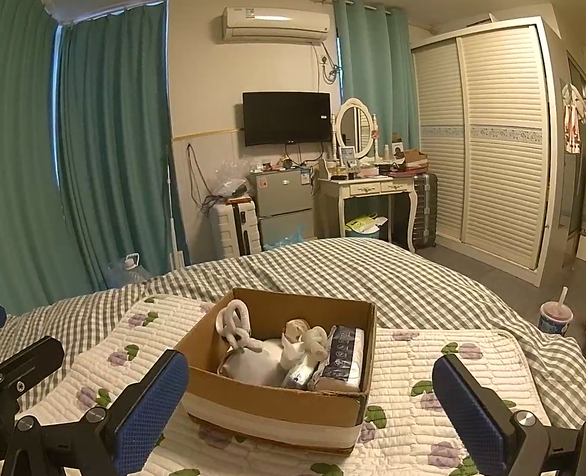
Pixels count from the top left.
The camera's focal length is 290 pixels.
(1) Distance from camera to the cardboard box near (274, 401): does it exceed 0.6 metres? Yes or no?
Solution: No
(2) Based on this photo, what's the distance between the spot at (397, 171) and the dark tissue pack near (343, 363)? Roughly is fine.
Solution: 2.2 metres
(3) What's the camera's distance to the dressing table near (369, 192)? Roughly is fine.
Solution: 2.2 metres
